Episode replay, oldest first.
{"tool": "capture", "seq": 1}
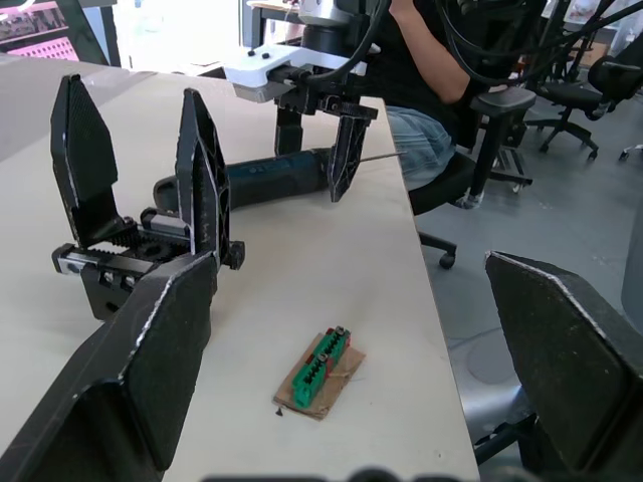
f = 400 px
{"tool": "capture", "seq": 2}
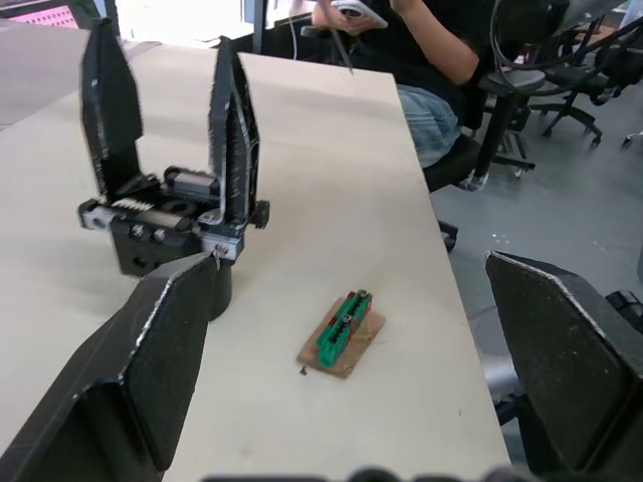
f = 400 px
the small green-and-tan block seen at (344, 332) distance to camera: 200 millimetres.
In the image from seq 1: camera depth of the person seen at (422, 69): 956 millimetres.
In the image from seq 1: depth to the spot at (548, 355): 75 millimetres.
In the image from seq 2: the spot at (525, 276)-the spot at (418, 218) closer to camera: The spot at (525, 276).
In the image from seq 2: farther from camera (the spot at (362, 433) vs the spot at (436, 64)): The spot at (436, 64).
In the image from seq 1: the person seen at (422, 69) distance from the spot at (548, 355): 999 millimetres.
